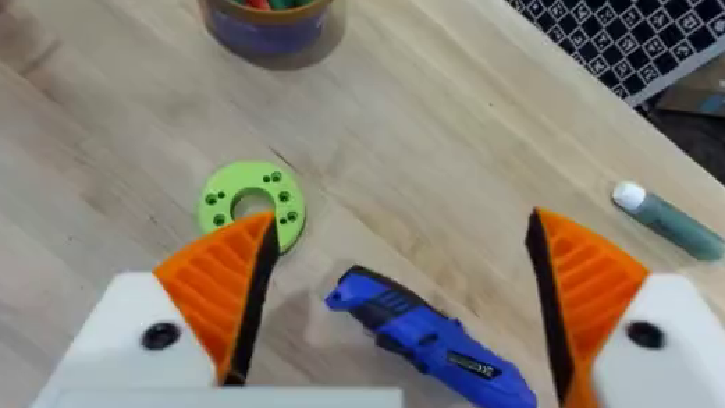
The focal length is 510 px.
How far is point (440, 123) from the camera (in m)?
0.530
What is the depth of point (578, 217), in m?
0.543
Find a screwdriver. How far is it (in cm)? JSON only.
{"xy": [436, 352], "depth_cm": 36.5}
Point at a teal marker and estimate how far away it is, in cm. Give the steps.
Position in the image: (671, 220)
Endpoints: (614, 187), (722, 255)
Span in the image = √((722 − 614)² + (255 − 187)²) = 128 px
Real span ≈ 13.7 cm
Distance = focal length × real span / span in the image = 510 × 13.7 / 128 = 54.6 cm
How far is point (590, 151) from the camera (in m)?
0.570
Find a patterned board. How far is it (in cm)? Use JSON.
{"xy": [624, 11], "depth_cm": 145.4}
